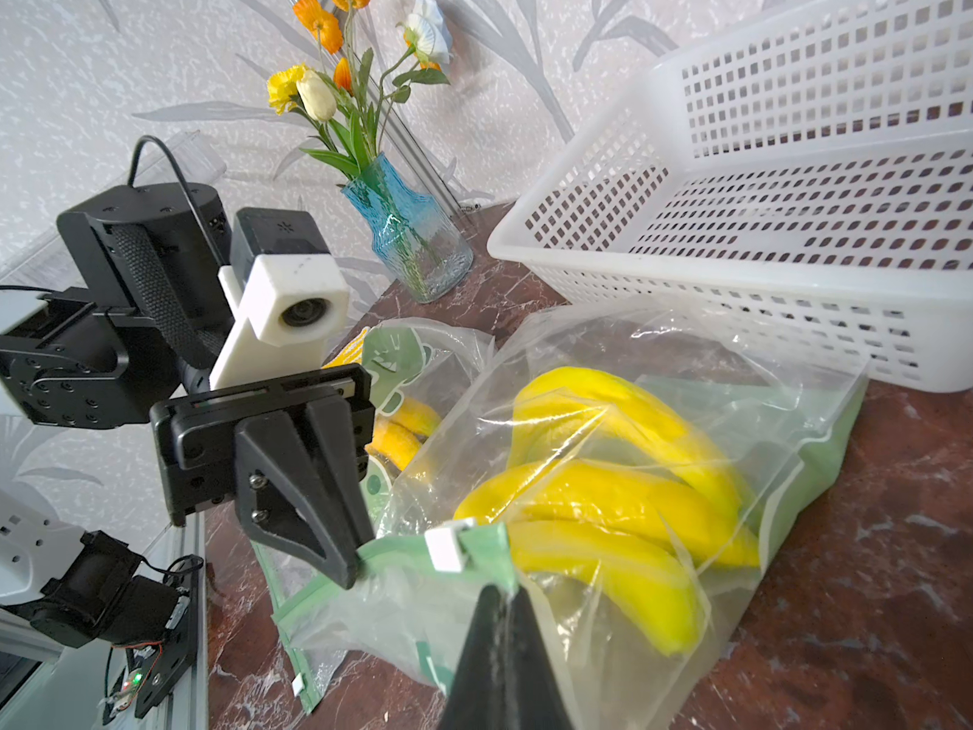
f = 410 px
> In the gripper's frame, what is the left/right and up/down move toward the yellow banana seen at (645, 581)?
Shift 5.8 cm right and 5.9 cm down.
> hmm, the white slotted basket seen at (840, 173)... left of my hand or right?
The answer is right.
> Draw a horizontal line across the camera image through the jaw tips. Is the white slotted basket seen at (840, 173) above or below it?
The white slotted basket seen at (840, 173) appears above the jaw tips in the camera image.
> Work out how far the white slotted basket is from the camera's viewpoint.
Approximately 31.4 cm.
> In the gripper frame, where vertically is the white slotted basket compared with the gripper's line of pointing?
Target offset 7.2 cm up.
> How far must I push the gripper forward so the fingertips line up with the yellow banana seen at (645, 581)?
5.1 cm ahead.
